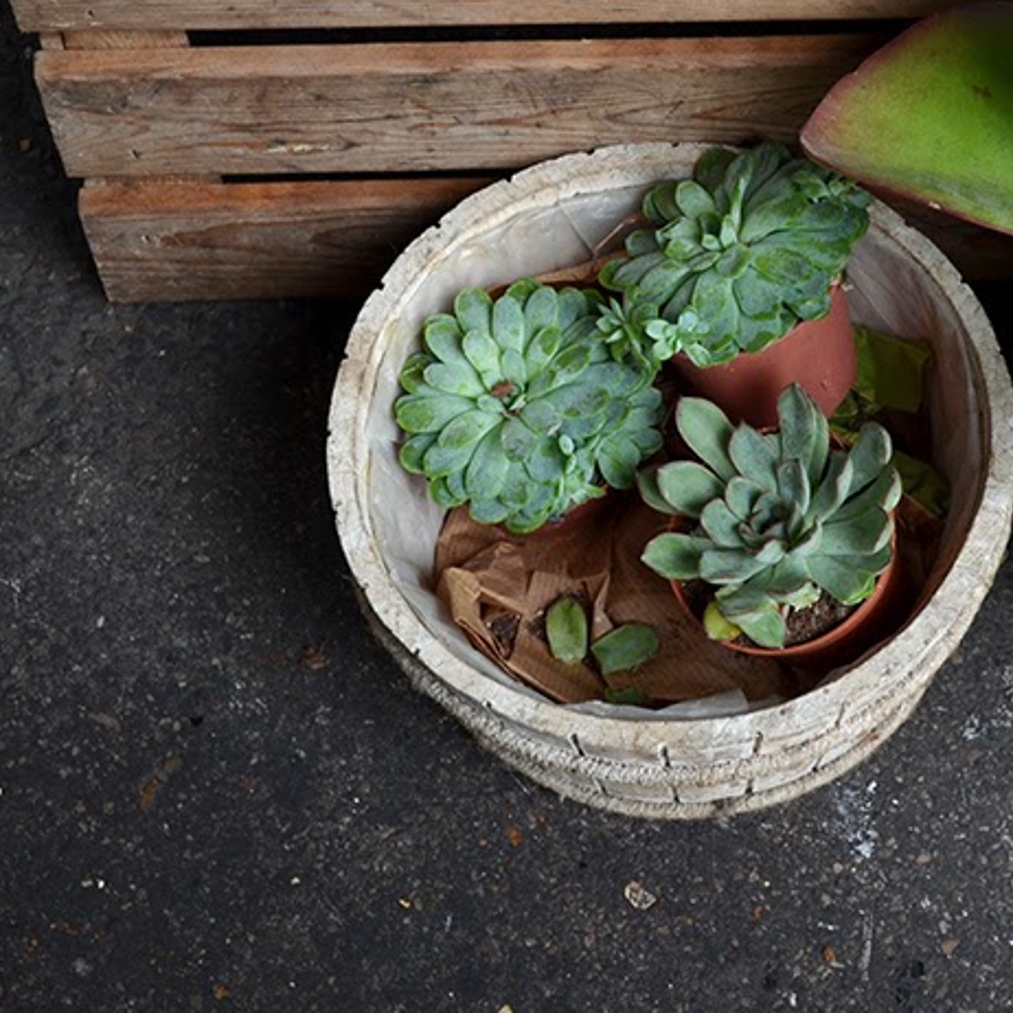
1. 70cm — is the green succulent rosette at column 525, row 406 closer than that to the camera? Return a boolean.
false
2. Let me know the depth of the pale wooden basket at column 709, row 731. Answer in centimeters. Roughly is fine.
116cm
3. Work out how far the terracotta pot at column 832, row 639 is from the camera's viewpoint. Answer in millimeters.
1239mm
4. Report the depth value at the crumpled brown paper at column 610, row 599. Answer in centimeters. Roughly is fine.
132cm
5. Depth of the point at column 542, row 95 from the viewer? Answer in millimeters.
1251mm
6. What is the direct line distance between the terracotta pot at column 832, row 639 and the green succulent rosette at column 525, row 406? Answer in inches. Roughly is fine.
6in
